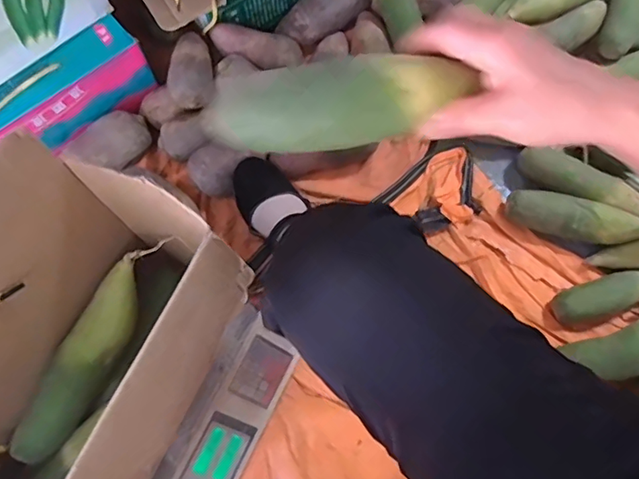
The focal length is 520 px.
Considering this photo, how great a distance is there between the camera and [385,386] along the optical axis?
13.68 inches

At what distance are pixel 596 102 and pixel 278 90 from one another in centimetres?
18.5

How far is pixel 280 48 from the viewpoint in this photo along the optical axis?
31.51 inches

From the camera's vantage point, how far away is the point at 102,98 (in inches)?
30.52

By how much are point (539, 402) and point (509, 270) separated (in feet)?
1.49

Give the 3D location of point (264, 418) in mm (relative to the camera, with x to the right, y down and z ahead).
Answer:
(-72, 238, 698)

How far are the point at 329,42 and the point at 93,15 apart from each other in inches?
13.44

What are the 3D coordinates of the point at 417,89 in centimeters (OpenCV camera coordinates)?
(6.3, -9.6, 33.0)

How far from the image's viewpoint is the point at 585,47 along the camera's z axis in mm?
853

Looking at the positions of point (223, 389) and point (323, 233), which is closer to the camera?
point (323, 233)

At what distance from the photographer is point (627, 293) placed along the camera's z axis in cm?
72.1

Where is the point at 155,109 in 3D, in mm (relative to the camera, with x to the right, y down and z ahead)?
(-246, -195, 790)

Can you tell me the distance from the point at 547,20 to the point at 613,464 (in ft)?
2.43

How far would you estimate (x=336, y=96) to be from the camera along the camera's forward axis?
325mm

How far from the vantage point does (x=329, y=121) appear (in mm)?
335

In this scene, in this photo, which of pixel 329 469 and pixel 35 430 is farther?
pixel 329 469

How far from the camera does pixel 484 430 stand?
346 mm

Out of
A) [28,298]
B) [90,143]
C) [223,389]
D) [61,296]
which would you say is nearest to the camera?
[28,298]

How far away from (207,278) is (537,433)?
0.856 feet

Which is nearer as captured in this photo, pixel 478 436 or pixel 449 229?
pixel 478 436

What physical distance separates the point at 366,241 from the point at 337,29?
0.62 m

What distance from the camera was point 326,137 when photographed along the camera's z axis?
1.124ft

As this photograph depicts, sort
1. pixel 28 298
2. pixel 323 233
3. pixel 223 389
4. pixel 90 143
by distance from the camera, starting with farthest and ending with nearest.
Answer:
pixel 90 143
pixel 223 389
pixel 28 298
pixel 323 233
